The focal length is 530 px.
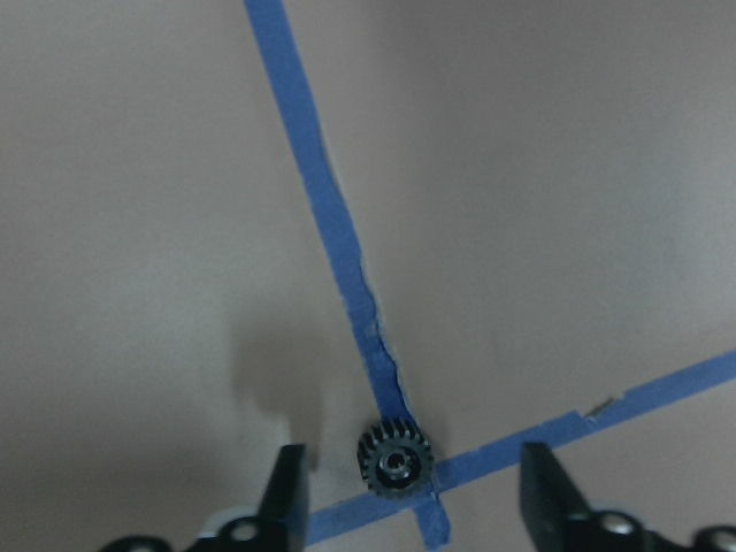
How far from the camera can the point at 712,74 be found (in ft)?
0.53

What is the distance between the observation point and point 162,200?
0.482 feet

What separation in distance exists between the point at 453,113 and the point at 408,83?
15 millimetres

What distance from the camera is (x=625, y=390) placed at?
172 millimetres

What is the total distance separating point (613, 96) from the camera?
0.522 ft

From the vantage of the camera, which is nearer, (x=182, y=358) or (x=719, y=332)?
(x=182, y=358)

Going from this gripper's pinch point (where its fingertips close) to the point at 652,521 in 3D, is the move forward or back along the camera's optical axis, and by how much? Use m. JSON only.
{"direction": "forward", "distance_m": 0.020}

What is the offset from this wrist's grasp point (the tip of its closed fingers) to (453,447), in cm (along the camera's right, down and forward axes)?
(1.3, -0.4, 0.7)

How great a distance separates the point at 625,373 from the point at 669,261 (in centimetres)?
3.8

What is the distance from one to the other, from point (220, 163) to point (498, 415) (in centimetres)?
11.3

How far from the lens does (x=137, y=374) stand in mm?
152

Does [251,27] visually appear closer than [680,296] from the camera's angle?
Yes

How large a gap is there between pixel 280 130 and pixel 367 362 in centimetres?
7.2

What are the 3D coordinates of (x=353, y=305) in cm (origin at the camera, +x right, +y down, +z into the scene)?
(-0.5, 0.8, 15.7)

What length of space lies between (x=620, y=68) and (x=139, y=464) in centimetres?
18.4

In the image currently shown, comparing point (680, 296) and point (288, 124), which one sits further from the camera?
point (680, 296)

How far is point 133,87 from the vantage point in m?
0.14

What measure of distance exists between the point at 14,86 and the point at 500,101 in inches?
5.20

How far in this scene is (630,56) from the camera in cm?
15.8

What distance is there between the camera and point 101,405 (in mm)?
152

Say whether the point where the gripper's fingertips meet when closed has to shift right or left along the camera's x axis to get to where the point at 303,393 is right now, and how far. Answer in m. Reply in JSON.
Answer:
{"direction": "left", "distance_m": 0.033}

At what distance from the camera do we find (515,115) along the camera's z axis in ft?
0.51

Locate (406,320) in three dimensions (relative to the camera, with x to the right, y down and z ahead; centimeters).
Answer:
(1.1, 1.3, 16.0)

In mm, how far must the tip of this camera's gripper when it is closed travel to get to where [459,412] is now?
22

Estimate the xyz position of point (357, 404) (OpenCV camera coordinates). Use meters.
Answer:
(-0.004, 0.038, 0.161)
